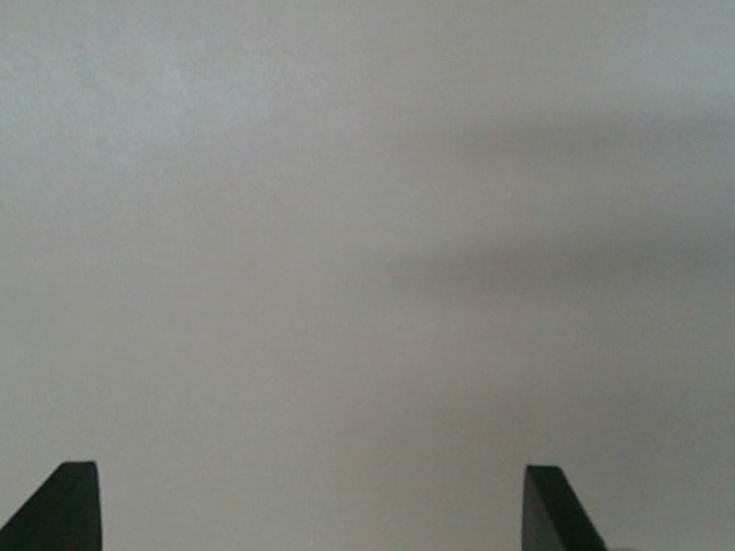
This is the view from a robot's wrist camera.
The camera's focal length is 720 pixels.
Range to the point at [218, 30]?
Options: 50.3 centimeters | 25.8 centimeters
50.3 centimeters
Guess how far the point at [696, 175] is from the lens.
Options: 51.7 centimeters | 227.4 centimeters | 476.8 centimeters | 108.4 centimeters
51.7 centimeters
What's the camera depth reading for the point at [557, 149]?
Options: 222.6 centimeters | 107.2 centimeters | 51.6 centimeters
51.6 centimeters
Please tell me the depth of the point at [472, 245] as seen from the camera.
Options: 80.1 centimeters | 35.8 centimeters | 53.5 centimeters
53.5 centimeters
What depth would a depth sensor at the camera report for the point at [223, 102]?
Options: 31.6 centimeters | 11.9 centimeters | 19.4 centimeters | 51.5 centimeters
51.5 centimeters
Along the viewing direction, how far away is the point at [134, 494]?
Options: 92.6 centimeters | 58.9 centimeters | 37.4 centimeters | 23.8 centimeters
58.9 centimeters
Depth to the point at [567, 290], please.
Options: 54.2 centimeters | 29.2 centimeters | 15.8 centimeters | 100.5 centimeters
54.2 centimeters
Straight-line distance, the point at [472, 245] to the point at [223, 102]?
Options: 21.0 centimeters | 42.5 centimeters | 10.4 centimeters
21.0 centimeters
